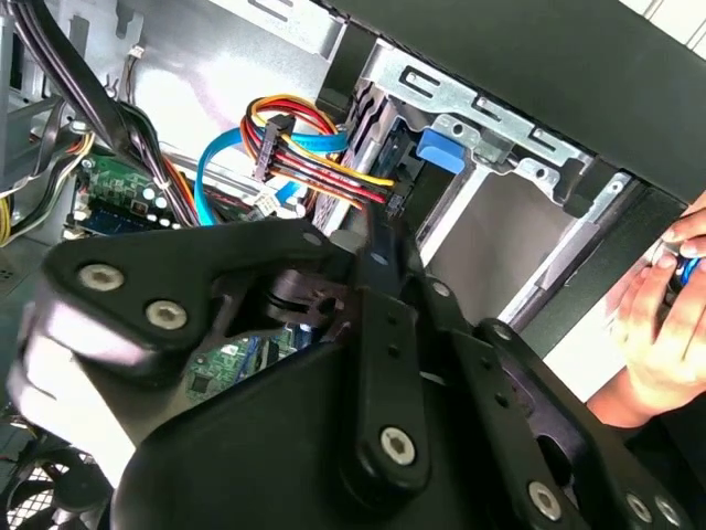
[request] How much distance separates the camera from the surface at 532,117? Report lengths in millimetres. Tell me briefly.
[reply] It's roughly 132 millimetres from the lens.
[request] How much distance separates the camera from the surface at 82,511? Report lengths in millimetres. Tell me briefly.
[reply] It's roughly 318 millimetres from the lens.
[request] How much distance separates the camera from the surface at 359,288? Report lengths in millimetres. Tell me briefly.
[reply] It's roughly 102 millimetres from the lens.
[request] How much distance separates the camera from the surface at 81,229? Report lengths in millimetres. Tell me briefly.
[reply] It's roughly 302 millimetres from the lens.
[request] How much distance separates the camera from the surface at 421,266? Report lengths in millimetres. Tell me briefly.
[reply] It's roughly 134 millimetres from the lens.
[request] How much distance separates the camera from the surface at 373,419? Report lengths in millimetres. Tell me briefly.
[reply] It's roughly 66 millimetres from the lens.
[request] Q: distance between the surface at 373,419 and the surface at 532,117? Report lengths in millimetres. Tell me briefly.
[reply] Looks like 107 millimetres.
